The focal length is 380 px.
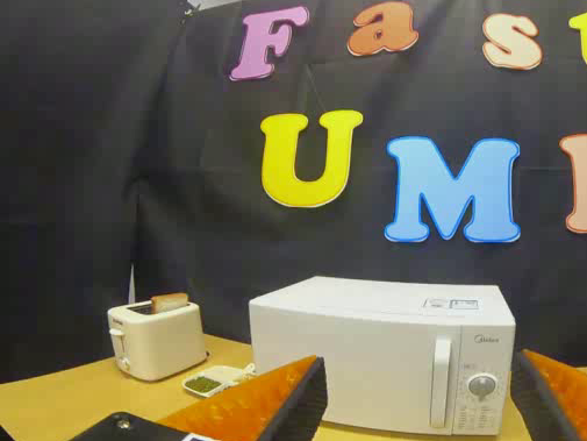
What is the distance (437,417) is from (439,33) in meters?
1.114

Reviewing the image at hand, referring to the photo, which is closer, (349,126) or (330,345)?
(330,345)

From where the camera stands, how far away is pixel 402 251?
35.93 inches

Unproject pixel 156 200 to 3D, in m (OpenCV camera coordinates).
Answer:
(-0.477, -0.070, 1.248)

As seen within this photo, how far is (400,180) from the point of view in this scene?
93.0 centimetres

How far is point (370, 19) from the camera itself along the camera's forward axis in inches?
41.63

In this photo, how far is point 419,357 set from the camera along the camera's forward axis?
46.4 centimetres

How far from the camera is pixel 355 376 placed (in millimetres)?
509

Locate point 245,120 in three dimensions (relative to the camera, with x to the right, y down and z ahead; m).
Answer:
(-0.166, -0.354, 1.175)

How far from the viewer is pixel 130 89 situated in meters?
1.209

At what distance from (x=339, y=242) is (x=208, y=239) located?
425 mm

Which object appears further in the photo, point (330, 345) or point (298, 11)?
point (298, 11)

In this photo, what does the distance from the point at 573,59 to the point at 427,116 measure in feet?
1.605

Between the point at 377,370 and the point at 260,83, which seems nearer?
the point at 377,370

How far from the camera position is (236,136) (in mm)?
1178

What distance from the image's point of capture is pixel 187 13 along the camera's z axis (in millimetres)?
1381

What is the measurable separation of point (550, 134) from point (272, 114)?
80.5cm
